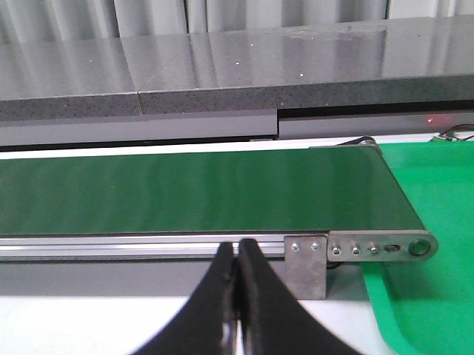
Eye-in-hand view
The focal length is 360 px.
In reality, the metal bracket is 33 millimeters wide.
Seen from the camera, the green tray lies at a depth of 307 millimeters.
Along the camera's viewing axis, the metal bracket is 298 millimeters out.
